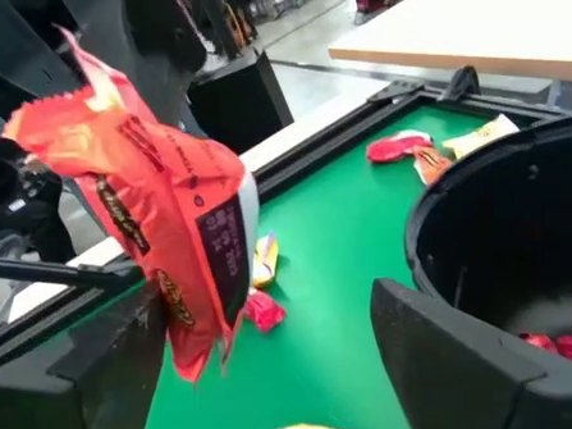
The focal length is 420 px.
relative position of the orange-wrapped candy wrt fingertips in gripper coords
Answer: Looks like 0.9 in left, 1.4 in up and 0.6 in back.
Which way is the black bucket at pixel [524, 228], left or right of the gripper jaws?
Answer: Should be right.
What's the along-axis gap between the gripper tips and the black bucket?
Answer: 5.9 in more.
